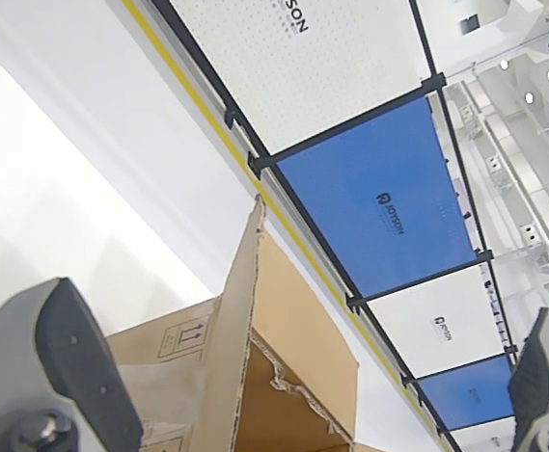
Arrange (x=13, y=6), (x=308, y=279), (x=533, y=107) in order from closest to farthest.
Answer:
(x=13, y=6), (x=308, y=279), (x=533, y=107)

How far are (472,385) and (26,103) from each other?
15.590ft

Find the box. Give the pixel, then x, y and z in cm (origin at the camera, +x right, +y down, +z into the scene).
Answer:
(300, 352), at (3.0, 14.4, 51.1)

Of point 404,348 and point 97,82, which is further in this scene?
point 404,348

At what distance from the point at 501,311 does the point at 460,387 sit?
116.5cm

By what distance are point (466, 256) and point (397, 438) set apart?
159.8 cm

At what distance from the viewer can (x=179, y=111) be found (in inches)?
93.28

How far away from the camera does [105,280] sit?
531mm

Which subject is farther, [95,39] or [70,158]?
[95,39]

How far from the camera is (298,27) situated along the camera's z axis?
241.8cm

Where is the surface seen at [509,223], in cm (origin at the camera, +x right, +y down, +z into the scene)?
(343.8, -5.3, 655.0)

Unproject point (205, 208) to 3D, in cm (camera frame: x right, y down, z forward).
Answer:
(-31.6, -7.7, 223.0)

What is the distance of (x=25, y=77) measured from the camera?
1534 mm

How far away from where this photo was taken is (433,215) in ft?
10.122

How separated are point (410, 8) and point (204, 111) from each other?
3.779ft

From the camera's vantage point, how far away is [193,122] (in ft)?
8.032

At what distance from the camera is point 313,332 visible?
55.6cm

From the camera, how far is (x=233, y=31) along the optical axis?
244.8cm
